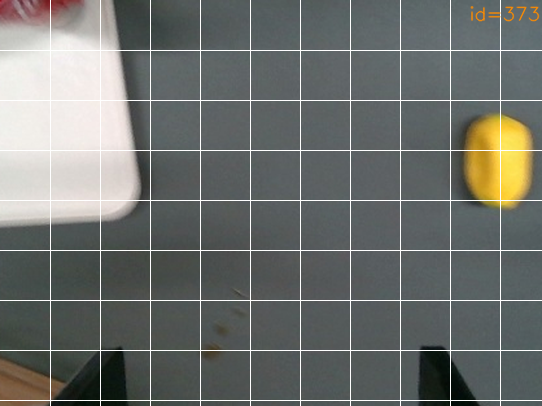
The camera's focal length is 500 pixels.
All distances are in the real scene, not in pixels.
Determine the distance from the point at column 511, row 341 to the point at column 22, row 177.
50.3 centimeters
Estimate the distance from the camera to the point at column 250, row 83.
43.2 centimeters
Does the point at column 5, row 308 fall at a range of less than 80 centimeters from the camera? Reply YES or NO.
YES
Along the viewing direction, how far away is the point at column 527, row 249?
47.1 centimeters
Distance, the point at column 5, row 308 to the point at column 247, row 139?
29.7 centimeters
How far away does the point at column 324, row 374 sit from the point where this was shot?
52.2 centimeters
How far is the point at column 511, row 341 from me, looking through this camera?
50.3 centimeters
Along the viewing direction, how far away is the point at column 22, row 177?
46.5 centimeters
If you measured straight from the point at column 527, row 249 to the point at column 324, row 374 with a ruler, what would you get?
23.8 centimeters
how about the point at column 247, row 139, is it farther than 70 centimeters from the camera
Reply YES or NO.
NO
